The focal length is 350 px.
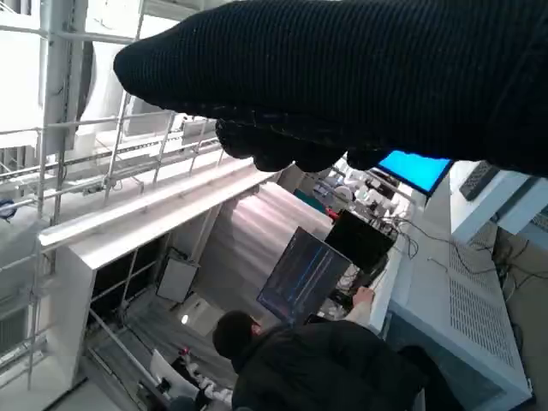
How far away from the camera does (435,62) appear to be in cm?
5.2

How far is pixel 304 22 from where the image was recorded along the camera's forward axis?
5.9 centimetres

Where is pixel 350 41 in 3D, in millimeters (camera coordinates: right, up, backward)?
(13, 27, -56)

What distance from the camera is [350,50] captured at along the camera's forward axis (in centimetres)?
5.6

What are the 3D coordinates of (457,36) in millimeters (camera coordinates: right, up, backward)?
(27, 24, -50)

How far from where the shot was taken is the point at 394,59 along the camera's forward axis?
0.176 feet

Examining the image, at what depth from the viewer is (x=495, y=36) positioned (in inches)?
1.87

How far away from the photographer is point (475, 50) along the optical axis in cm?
4.9

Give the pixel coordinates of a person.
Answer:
(317, 360)

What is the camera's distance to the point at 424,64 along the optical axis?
52 millimetres

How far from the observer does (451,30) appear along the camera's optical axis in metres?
0.05
